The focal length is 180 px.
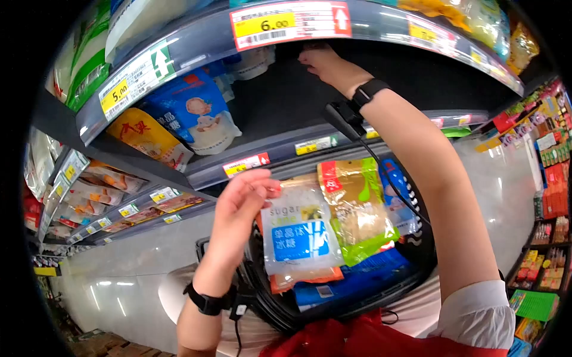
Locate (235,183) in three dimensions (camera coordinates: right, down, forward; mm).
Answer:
(-86, -10, 221)

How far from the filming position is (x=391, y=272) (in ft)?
1.273

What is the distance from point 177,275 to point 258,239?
0.706 ft

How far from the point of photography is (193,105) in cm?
22.6

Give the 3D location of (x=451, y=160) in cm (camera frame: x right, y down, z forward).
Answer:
(16.5, -3.5, 15.1)

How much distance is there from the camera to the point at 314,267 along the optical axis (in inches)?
13.91

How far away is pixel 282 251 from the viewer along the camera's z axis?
353 millimetres

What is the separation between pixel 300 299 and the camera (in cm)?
34.0

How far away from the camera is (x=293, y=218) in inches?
14.80

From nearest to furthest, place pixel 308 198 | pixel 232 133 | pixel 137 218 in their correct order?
1. pixel 232 133
2. pixel 308 198
3. pixel 137 218

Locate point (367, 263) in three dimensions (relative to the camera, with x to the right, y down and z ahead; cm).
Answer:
(16.3, 18.4, 42.2)

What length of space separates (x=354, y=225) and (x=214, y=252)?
11.32 inches

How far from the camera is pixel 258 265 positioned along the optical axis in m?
0.391

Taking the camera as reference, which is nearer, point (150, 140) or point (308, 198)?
point (150, 140)

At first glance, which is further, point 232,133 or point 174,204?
point 174,204

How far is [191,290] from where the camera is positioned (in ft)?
0.617

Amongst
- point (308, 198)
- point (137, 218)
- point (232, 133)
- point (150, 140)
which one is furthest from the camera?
point (137, 218)

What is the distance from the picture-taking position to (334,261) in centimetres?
36.6

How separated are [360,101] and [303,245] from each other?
27.9 cm

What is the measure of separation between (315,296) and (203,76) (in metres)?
0.431

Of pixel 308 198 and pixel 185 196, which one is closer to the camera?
pixel 308 198

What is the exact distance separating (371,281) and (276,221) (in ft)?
0.842

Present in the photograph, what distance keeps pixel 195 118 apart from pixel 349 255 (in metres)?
0.390
